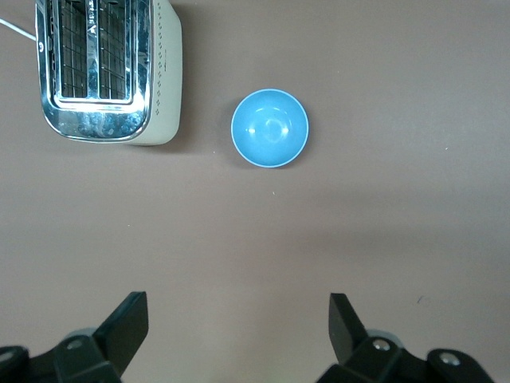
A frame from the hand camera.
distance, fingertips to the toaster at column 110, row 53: 42.4 centimetres
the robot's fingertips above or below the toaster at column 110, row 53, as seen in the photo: below
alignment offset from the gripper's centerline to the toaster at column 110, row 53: 19.8 centimetres to the left, 23.7 centimetres up
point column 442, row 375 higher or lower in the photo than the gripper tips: lower
